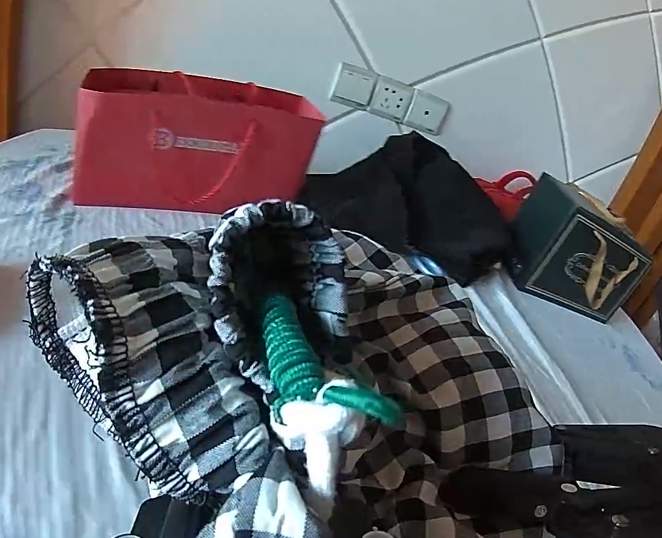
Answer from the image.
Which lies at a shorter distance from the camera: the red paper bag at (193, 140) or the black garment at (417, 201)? The red paper bag.
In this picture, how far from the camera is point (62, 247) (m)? 0.379 m.
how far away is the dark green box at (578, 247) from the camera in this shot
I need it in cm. 64.0 cm.
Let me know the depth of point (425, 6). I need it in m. 0.769 m.
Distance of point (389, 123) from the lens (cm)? 91.3 cm.
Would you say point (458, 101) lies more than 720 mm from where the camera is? Yes.
